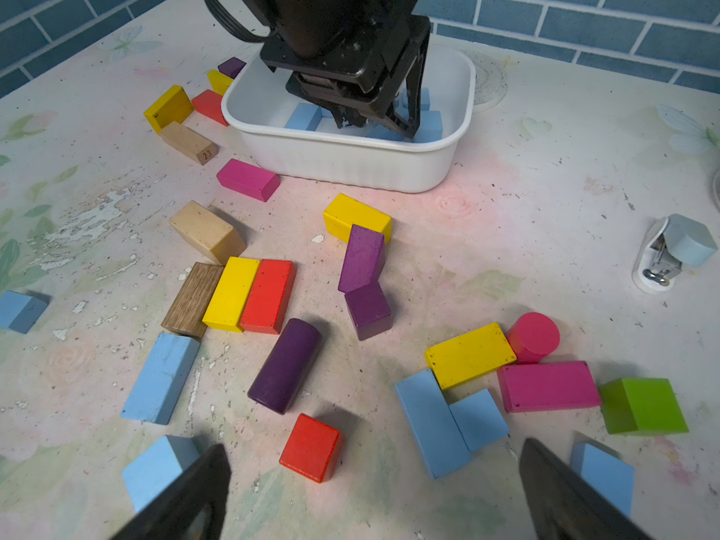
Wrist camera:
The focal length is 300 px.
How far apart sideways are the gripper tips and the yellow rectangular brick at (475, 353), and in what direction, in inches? About 3.1 in right.
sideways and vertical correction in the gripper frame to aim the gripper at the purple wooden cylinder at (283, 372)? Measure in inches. To center the purple wooden cylinder at (283, 372) on the tool axis, the gripper moves 2.4 in left and 2.4 in down.
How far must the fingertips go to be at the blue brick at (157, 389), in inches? Approximately 8.1 in.
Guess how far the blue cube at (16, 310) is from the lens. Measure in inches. The camera is 10.4 in from the blue cube at (16, 310).
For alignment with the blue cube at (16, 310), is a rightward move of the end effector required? No.
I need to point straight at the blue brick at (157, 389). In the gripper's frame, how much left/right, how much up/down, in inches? In gripper coordinates, pointing the fingers straight at the blue brick at (157, 389) calls for a shift of 6.2 in left and 3.2 in down.
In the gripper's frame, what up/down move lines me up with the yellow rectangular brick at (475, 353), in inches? For the arm to point straight at the yellow rectangular brick at (475, 353), its up/down shift in gripper coordinates is 2.3 in down.
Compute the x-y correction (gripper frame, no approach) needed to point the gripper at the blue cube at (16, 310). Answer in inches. The in-plane displacement from the gripper axis to the blue cube at (16, 310) amounts to 12.1 in left and 2.0 in down.
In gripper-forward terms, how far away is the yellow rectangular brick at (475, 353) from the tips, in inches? That'd be 4.6 in.
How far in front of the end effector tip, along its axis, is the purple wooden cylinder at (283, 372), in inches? Something like 4.0 in.
